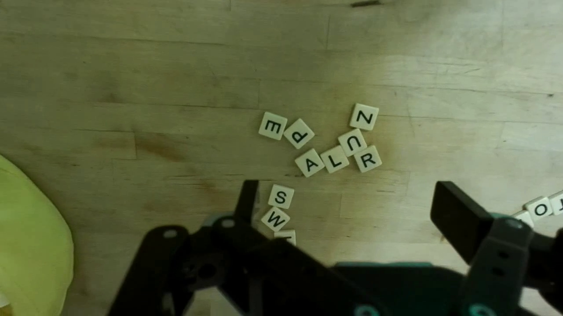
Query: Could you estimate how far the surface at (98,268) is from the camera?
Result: 29.7 cm
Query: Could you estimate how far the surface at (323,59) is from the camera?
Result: 24.3 cm
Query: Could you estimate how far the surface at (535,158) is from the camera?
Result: 27.3 cm
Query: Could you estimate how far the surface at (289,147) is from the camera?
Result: 26.5 cm
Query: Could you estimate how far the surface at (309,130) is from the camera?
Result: 25.7 cm
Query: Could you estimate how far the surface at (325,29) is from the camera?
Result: 23.7 cm
